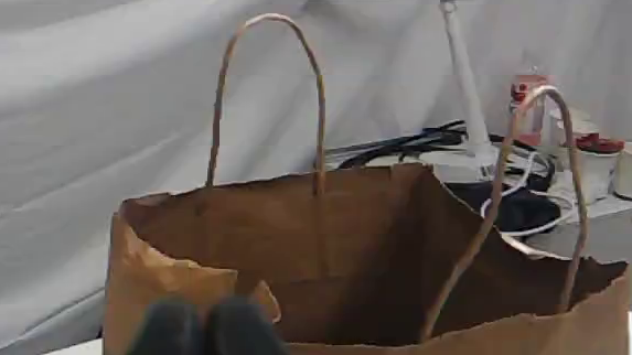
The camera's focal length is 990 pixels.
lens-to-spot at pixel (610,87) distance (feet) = 7
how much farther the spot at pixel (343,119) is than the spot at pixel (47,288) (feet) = 1
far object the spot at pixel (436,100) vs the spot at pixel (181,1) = spot at pixel (436,100)
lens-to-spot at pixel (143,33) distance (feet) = 5
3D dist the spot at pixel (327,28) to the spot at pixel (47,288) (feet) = 2
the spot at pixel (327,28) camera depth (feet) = 6
